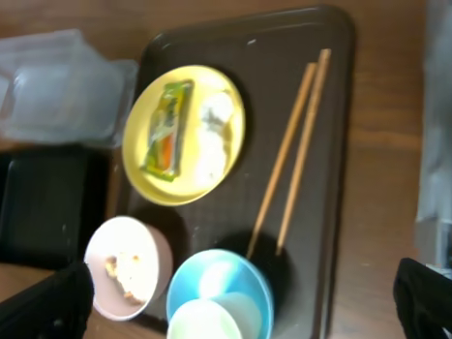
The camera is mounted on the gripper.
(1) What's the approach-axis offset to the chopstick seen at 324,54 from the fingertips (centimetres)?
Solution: 30.7
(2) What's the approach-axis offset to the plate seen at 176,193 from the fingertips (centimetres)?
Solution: 28.9
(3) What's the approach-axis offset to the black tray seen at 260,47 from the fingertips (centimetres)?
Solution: 35.3
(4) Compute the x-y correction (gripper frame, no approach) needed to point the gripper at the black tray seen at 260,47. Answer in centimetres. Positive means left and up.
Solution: -2.7, 5.0
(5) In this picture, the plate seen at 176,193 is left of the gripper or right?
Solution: left
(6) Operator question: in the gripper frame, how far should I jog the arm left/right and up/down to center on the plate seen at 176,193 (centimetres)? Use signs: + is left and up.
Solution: 8.1, -12.3
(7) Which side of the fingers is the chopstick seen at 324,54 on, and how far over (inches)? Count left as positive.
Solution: -3.8
